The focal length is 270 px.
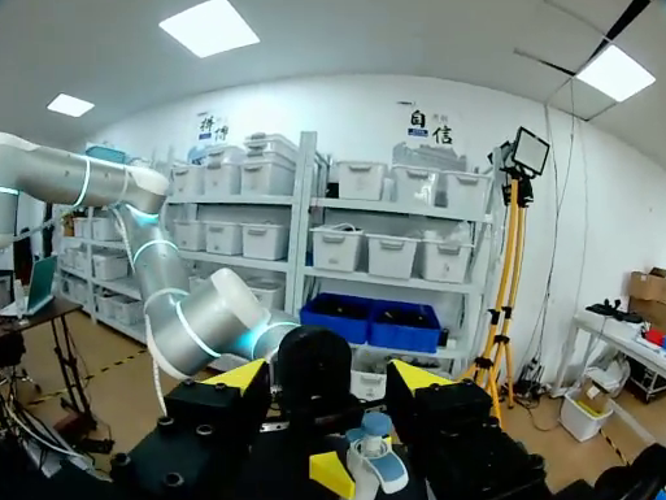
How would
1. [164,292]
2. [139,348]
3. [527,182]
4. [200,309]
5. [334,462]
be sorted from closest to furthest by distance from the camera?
[334,462]
[200,309]
[164,292]
[527,182]
[139,348]

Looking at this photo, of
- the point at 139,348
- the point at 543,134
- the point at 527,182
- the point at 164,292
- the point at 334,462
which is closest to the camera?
the point at 334,462

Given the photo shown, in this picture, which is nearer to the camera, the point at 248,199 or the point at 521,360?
the point at 248,199

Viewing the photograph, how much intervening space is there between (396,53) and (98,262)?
3445mm

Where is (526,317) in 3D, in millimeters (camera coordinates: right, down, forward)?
(1637, 544, 1841)

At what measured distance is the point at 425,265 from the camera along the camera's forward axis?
1.48 meters

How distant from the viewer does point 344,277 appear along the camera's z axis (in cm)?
157.7

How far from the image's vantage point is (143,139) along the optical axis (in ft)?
8.37

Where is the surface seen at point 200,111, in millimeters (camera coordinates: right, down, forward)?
(-1382, -1484, 2381)

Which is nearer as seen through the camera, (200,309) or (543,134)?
(200,309)

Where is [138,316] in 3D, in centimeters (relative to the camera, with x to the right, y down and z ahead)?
(-201.5, 65.6, 225.2)

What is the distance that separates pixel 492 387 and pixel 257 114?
2.78 metres

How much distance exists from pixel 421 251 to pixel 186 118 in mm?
2684

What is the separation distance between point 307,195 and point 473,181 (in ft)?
3.27

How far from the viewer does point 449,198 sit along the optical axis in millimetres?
1481

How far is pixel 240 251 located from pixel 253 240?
7.96 inches

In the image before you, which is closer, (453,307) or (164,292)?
(164,292)

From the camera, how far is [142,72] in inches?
68.51

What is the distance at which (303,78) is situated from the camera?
216.2 cm

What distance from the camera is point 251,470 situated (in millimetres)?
353

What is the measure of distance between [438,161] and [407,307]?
115.4 centimetres

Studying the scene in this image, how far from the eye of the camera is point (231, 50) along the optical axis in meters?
1.70

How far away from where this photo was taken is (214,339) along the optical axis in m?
0.33
